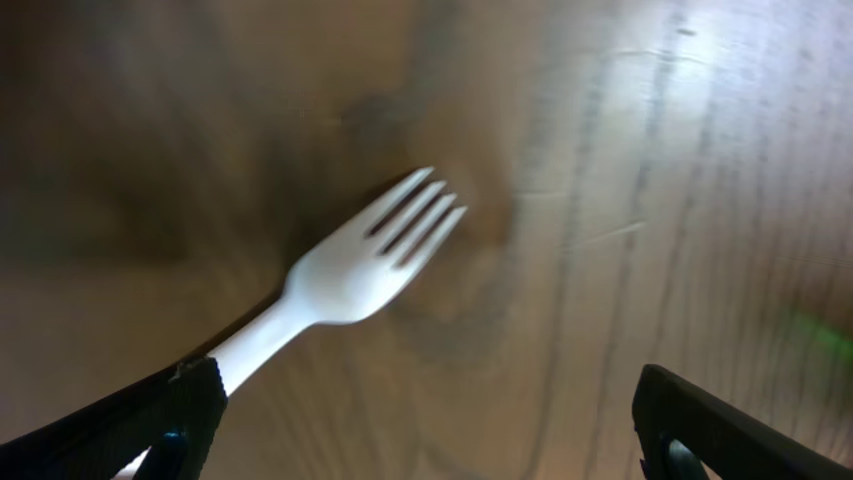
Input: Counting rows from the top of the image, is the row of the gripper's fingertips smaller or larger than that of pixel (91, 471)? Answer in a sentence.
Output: The row number is smaller for the gripper's fingertips.
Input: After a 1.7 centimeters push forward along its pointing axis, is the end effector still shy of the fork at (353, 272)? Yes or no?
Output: yes
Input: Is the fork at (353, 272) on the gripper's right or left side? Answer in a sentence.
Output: With respect to the fingers, the fork at (353, 272) is located on the left.
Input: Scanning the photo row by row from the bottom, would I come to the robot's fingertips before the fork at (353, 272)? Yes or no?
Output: Yes.
